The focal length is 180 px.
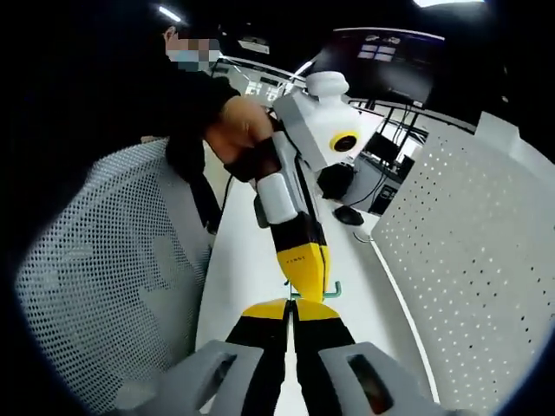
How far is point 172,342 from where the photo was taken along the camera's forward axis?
0.13 metres

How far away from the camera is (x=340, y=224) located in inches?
19.05

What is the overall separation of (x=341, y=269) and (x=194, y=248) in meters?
0.26

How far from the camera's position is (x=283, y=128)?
0.14 meters

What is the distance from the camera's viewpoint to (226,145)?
0.16 meters

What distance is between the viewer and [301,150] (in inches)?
5.91

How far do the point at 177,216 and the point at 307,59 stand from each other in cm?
538.5

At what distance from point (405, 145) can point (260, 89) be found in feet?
13.79

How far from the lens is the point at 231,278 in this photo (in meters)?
0.24

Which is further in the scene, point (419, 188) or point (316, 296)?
point (419, 188)

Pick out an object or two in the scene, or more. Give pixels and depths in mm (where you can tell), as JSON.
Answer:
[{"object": "black mouse", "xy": [349, 214], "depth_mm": 514}, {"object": "grey mesh chair", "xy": [114, 278]}, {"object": "plate", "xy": [469, 250]}]

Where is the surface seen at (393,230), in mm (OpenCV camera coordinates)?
(258, 43, 395)

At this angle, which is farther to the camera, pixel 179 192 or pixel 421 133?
pixel 421 133

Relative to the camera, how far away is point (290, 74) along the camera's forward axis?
4.34 metres

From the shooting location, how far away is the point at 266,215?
0.12 meters

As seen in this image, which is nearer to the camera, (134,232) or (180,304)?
(134,232)

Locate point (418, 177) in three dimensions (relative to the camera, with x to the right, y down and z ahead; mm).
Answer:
(306, -83, 345)

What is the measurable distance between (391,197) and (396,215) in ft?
6.32
